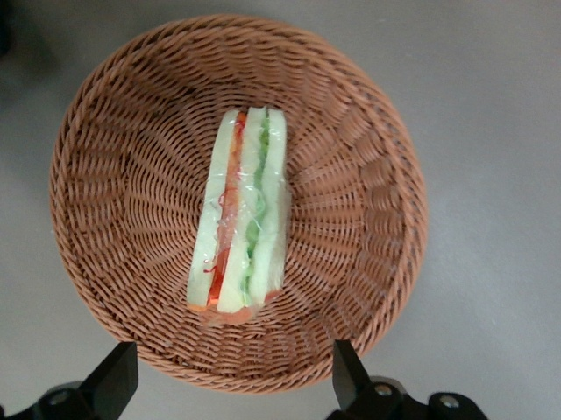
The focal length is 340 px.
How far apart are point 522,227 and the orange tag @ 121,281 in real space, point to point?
No orange tag in view, so I can't say.

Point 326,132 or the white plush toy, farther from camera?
I can't see the white plush toy here.

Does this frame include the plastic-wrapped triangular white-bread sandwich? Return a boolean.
true

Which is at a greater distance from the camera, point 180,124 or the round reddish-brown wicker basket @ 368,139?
The farther one is point 180,124.

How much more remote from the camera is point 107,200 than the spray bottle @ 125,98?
I don't see the spray bottle anywhere in the frame.

